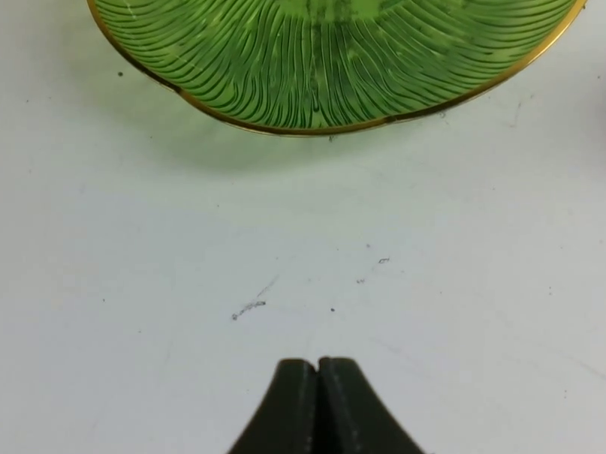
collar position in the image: no collar visible
